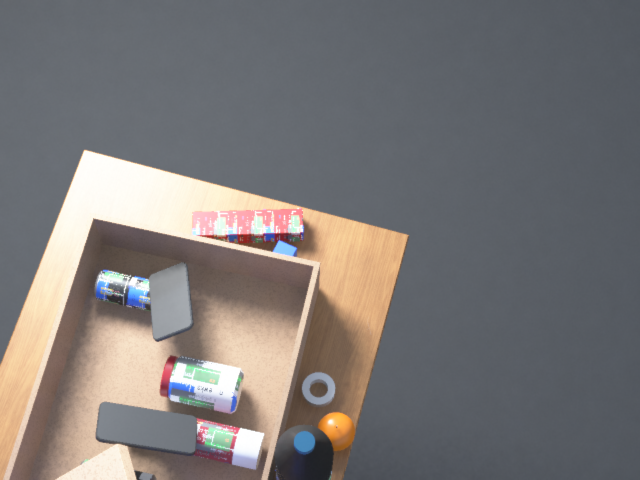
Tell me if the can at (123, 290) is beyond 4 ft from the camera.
yes
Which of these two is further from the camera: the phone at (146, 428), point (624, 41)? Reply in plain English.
Point (624, 41) is further.
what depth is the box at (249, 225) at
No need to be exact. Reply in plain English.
Estimated at 7 ft.
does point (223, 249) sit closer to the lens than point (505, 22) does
yes
